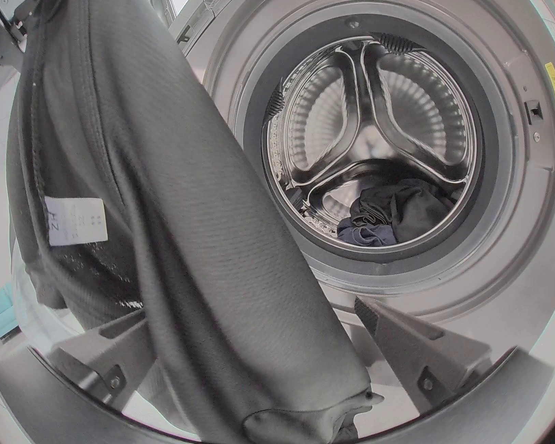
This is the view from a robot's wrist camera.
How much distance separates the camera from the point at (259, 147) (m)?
From where the picture was taken, the point at (259, 147) is about 0.252 metres away.
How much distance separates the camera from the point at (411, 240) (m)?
From where the picture was taken, the point at (411, 240) is about 0.216 metres away.
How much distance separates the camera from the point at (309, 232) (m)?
From where the picture was taken, the point at (309, 232) is about 0.287 metres away.
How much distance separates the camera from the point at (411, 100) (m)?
From where the picture was taken, the point at (411, 100) is about 0.279 metres away.
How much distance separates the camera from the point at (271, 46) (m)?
From where the picture was taken, the point at (271, 46) is about 0.138 metres away.
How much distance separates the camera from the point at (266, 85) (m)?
From where the picture was taken, the point at (266, 85) is about 0.184 metres away.
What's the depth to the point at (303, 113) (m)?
From the lens, the point at (303, 113) is about 0.435 metres away.
